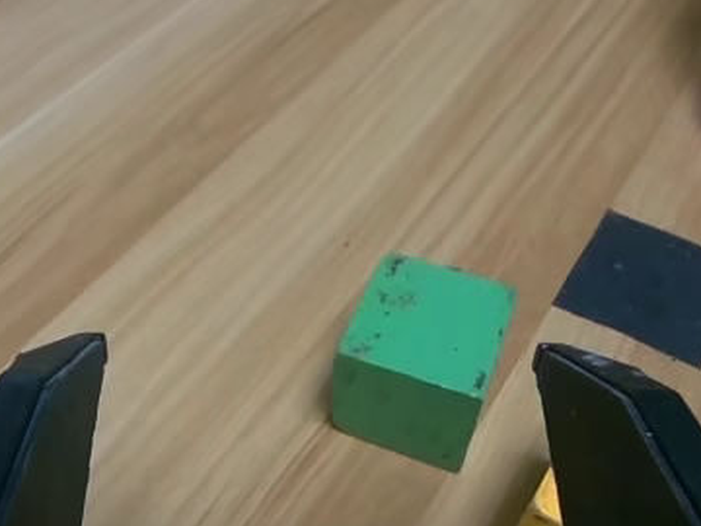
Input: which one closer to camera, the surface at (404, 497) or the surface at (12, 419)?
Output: surface at (12, 419)
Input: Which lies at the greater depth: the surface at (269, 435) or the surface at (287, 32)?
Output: surface at (287, 32)
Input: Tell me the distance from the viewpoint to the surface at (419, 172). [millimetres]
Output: 314
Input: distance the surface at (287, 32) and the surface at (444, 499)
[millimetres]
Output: 251
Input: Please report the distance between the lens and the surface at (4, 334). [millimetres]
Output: 251
